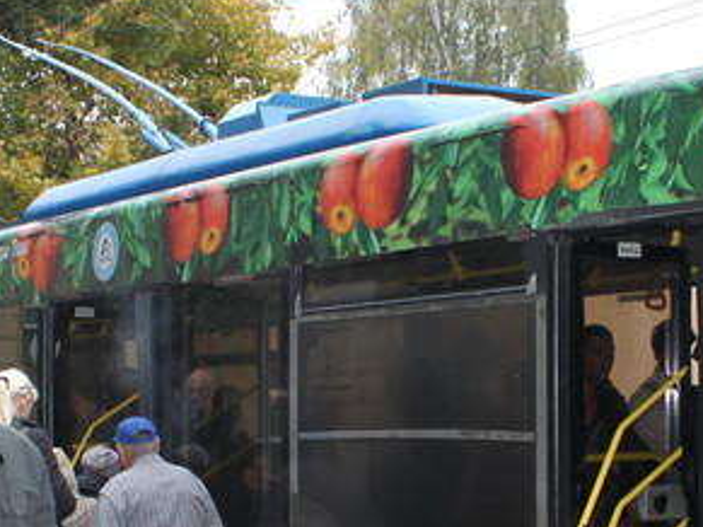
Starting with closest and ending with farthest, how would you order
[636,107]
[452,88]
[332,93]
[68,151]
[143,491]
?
[636,107]
[143,491]
[452,88]
[68,151]
[332,93]

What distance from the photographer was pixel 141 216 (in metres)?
9.04

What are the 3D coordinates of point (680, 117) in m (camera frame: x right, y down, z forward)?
(1.10, -0.49, 5.64)

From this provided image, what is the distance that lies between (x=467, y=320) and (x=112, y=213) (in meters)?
3.38

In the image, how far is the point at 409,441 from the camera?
6.82m

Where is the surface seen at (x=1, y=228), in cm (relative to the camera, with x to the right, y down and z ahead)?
(-243, -24, 1152)

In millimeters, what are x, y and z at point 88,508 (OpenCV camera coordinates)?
(-1189, 1105, 7527)

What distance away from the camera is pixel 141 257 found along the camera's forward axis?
899 centimetres

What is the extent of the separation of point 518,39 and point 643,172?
3450 centimetres

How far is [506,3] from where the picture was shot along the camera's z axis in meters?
40.0

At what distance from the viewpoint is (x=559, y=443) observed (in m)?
6.10

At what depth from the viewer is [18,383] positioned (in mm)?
7354

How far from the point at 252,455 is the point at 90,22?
16.3m

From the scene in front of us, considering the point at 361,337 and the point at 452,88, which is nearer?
the point at 361,337

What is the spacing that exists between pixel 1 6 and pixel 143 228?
1578 centimetres

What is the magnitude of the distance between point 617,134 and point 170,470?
98.1 inches

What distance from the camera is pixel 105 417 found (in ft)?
30.8

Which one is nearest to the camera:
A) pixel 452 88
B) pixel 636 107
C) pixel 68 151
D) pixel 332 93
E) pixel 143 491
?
pixel 636 107

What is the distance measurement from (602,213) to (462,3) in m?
34.6

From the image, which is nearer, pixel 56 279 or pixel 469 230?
pixel 469 230

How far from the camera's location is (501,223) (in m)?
6.41

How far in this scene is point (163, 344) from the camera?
8.80 meters

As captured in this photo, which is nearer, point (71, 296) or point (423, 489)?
point (423, 489)
